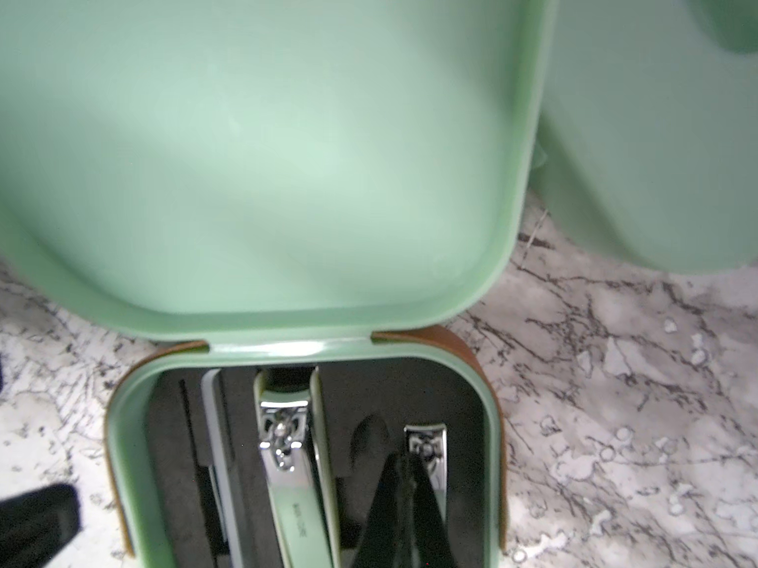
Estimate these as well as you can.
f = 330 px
- From the camera's perspective, should a hand pushing the file at (220, 462) sideways away from the gripper start on its left or right side?
Options: left | right
- right
- If this picture were rotated 180 degrees, would the small clipper at (428, 451) end up to the left or right of the big clipper at (297, 493)?
Options: right | left
- left
- From the camera's view, which side of the big clipper at (297, 493) faces away from the small clipper at (428, 451), right or left, so a sideways reach there won't hit the small clipper at (428, 451)?
Options: left | right
- left
